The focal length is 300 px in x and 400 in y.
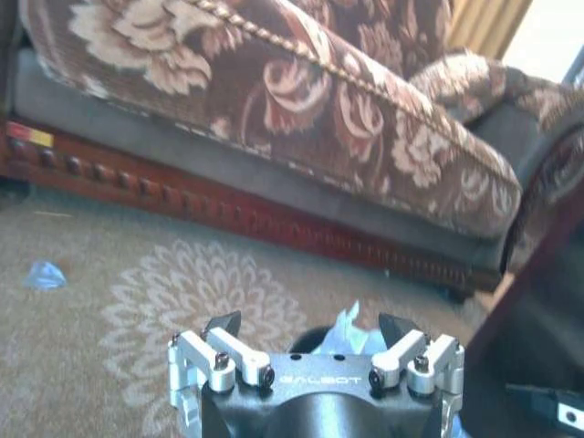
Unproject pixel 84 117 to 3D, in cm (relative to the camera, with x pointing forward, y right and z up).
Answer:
(52.2, -37.5, 13.9)

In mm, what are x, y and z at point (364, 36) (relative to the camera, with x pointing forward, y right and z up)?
(1184, 272, 558)

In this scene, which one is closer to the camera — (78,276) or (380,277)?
(78,276)

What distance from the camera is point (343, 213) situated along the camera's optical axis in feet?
2.718

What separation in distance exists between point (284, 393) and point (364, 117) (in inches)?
22.84

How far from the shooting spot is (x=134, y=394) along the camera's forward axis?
1.483ft

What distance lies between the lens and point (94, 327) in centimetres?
49.2

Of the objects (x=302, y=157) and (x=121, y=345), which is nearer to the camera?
(x=121, y=345)

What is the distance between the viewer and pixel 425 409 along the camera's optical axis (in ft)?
0.368

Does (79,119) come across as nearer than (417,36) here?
Yes

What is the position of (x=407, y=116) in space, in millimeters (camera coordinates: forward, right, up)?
(686, 256, 184)

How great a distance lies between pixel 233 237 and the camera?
0.856 meters

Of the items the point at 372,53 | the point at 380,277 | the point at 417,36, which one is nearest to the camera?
the point at 380,277

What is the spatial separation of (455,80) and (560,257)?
0.762m

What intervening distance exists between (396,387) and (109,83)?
0.504 metres

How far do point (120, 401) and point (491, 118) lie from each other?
4.383ft

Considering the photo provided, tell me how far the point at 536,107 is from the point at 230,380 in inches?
52.02

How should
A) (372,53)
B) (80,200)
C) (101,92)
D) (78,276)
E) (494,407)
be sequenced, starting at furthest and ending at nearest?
(372,53), (80,200), (494,407), (78,276), (101,92)

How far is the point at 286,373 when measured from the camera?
12.7 centimetres

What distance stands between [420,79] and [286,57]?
0.933 m

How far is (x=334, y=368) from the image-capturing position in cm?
12.9

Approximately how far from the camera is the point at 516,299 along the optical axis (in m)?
0.585

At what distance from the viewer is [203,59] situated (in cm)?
47.8
